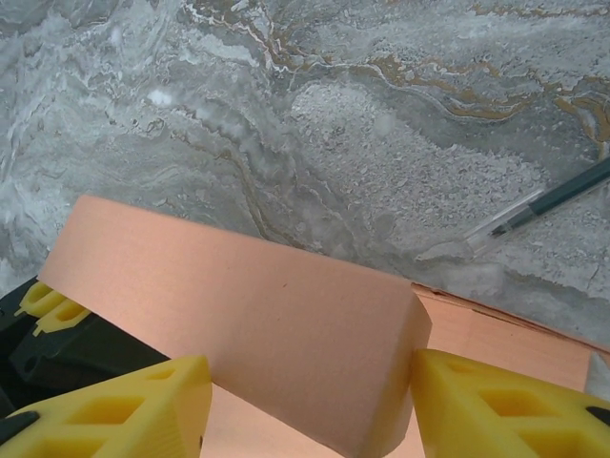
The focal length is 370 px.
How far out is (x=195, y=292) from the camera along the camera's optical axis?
10.8 cm

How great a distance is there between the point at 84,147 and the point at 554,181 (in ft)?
1.248

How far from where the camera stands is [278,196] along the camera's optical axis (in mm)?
231

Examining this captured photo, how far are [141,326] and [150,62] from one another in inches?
11.17

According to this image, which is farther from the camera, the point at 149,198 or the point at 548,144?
the point at 149,198

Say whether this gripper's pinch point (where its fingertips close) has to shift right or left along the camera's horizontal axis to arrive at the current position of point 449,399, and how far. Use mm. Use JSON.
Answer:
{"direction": "right", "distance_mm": 26}

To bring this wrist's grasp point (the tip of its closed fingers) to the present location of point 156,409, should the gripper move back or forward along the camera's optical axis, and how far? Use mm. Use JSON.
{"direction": "back", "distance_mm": 28}

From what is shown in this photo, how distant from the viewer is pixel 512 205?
16.5 centimetres

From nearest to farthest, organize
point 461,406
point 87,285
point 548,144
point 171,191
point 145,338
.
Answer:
point 461,406, point 145,338, point 87,285, point 548,144, point 171,191

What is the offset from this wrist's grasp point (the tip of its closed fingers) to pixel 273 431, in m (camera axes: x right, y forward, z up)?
(-0.020, 0.112, -0.077)

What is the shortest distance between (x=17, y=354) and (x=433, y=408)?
157 mm

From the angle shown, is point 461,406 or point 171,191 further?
point 171,191

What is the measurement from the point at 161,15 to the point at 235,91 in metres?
0.132

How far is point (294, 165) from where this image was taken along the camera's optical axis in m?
0.228

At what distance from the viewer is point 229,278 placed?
0.104 metres

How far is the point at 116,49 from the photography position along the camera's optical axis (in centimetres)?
35.2

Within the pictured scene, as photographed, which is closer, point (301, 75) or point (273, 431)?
point (273, 431)

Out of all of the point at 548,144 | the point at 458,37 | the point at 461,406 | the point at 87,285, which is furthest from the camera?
the point at 458,37

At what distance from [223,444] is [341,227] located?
5.82 inches

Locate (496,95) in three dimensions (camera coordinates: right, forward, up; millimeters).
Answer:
(90, 175, 63)

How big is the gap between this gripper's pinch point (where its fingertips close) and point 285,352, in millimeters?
10

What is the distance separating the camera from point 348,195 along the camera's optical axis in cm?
20.7

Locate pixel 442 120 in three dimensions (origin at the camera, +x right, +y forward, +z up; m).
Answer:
(0.068, 0.186, 0.054)

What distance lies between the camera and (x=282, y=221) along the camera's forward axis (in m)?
0.226

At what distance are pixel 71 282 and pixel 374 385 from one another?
4.76 inches

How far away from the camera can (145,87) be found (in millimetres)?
319

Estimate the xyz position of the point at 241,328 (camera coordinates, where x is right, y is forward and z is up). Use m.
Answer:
(-0.017, 0.096, -0.026)
